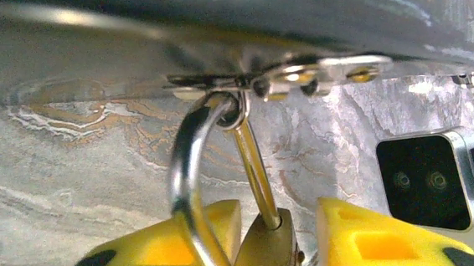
Query: From the wrist cam's point of view, where is the small brass padlock at pixel (270, 253) relative to the gripper's aim, horizontally and vertically?
Result: 2 mm to the left, then 18 mm down.
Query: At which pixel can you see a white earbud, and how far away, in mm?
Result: No white earbud visible.
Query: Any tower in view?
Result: No.
